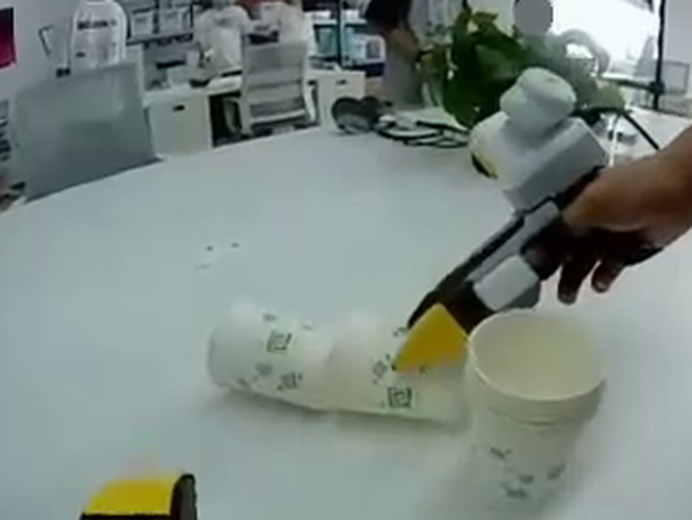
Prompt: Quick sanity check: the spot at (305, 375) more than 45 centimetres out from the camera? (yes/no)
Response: no

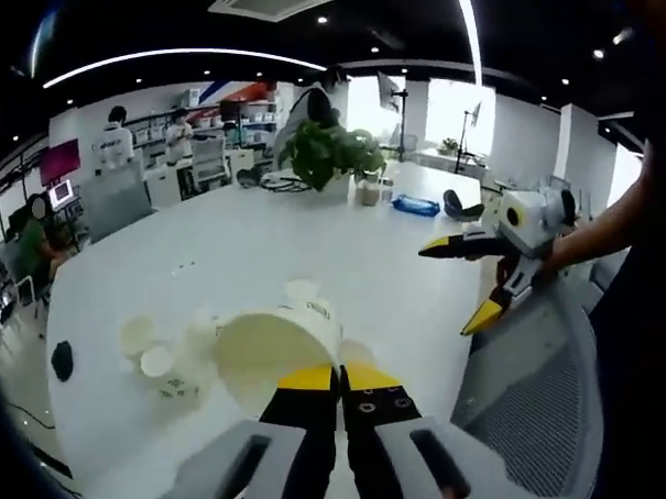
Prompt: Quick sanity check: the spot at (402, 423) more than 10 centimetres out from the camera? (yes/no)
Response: no

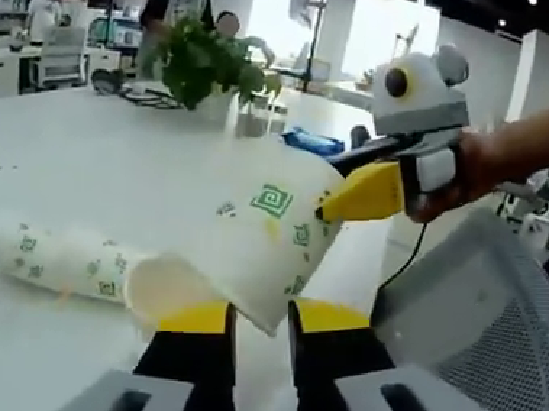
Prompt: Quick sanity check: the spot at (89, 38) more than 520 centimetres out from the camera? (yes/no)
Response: no

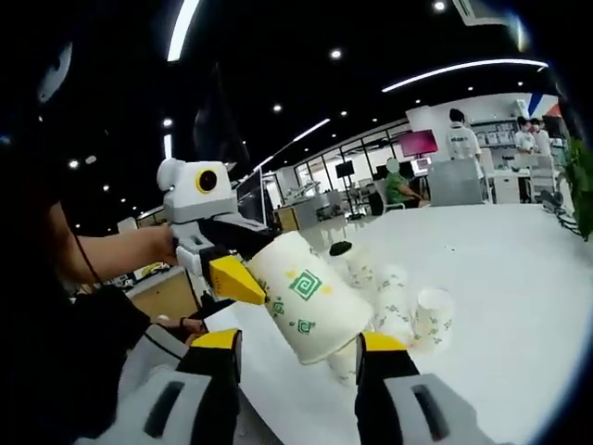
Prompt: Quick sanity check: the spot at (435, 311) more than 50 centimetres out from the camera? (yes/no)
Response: no

